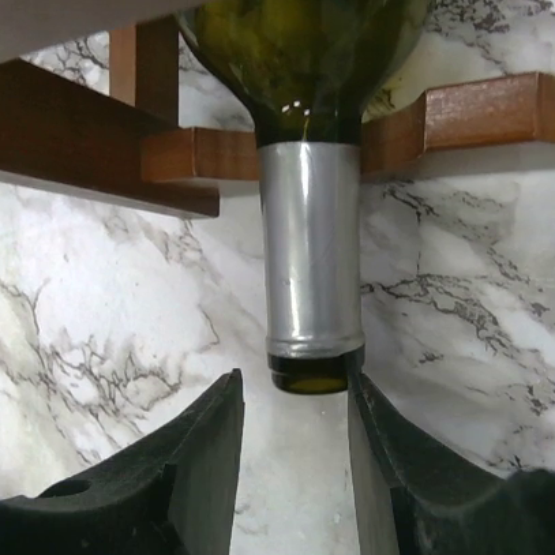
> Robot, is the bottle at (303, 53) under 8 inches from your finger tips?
Yes.
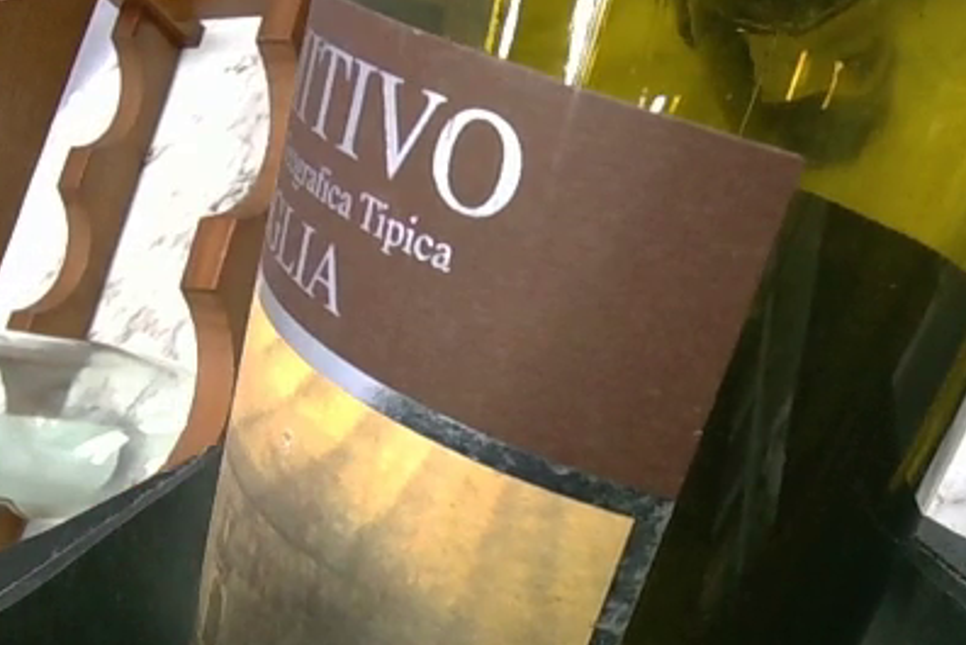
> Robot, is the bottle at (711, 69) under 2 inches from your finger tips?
No.
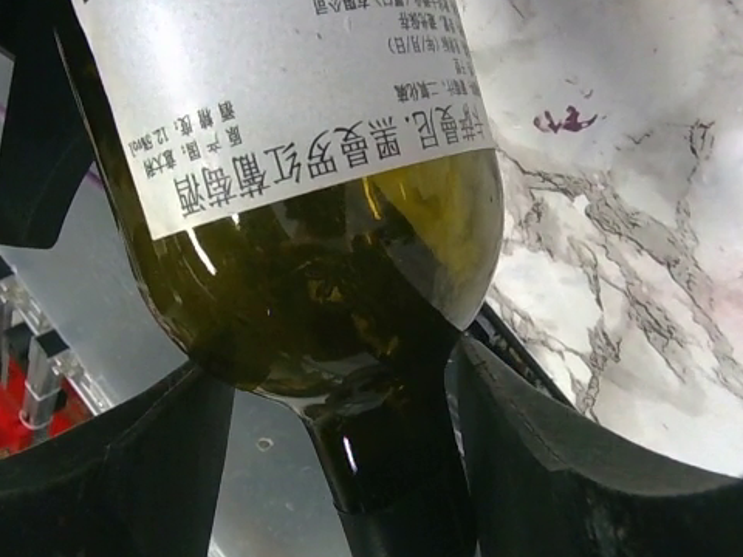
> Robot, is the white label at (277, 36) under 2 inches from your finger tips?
No.
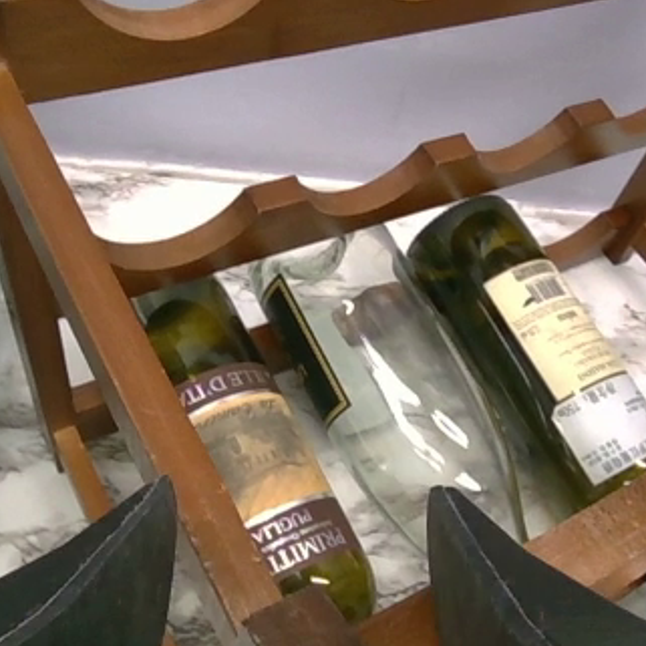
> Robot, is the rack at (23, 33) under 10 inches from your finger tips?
Yes.
